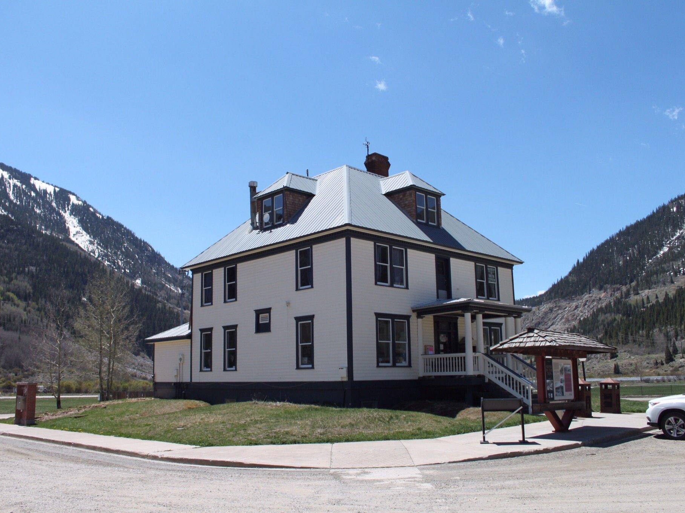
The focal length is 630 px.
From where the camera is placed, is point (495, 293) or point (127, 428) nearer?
point (127, 428)

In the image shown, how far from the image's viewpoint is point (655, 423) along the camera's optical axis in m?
16.4

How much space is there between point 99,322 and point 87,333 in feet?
8.91

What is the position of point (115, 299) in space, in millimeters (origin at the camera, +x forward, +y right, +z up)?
(48580, -17669, -3353)

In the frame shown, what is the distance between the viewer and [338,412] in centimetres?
2153

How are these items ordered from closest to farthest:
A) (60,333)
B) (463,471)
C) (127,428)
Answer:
(463,471)
(127,428)
(60,333)

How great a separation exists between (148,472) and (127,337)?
46.3m

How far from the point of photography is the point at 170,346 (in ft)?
118

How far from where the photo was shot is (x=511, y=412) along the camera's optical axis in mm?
22105

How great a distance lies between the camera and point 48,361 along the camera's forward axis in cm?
4812

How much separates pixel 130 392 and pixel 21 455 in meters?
25.9

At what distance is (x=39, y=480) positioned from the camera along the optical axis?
11.6 metres

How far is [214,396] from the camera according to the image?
104 feet

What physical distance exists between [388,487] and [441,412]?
12.9 m

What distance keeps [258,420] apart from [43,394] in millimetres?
63702

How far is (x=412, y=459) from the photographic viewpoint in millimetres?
13864

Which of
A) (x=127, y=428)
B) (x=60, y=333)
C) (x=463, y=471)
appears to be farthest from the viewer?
(x=60, y=333)

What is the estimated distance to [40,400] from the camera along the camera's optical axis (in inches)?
2114

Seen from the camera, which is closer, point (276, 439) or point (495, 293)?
point (276, 439)

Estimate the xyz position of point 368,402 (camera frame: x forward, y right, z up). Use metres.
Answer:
(25.04, 1.05, -5.81)

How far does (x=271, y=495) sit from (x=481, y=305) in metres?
17.5

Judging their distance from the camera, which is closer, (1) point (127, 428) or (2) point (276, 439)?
(2) point (276, 439)

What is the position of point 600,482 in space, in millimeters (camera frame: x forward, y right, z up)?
(10639, 4337, -3809)
